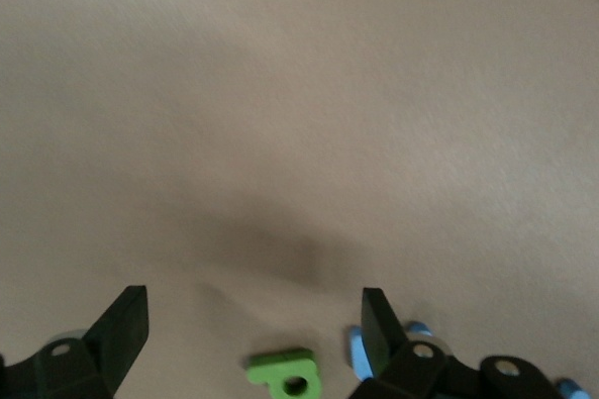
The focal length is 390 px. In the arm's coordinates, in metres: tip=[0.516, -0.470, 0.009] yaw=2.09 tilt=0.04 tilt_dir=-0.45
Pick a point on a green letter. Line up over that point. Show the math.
Green letter: at (287, 374)
Where the gripper would land: (257, 296)
Error right in the picture ≈ 0.012 m
Error up in the picture ≈ -0.035 m
Picture right, in the arm's axes = (cos(yaw), sin(yaw)) = (cos(2.09), sin(2.09)) = (-0.496, 0.868)
Picture up, in the arm's axes = (-sin(yaw), cos(yaw)) = (-0.868, -0.496)
Move = error right × picture right + error up × picture up = 0.012 × (-0.496, 0.868) + (-0.035) × (-0.868, -0.496) = (0.024, 0.028) m
New position = tip + move = (0.516, -0.470) + (0.024, 0.028) = (0.540, -0.442) m
Distance to move = √(0.024² + 0.028²) = 0.037 m
Lined up already (within 0.02 m)? 0.037 ≥ 0.02, so no
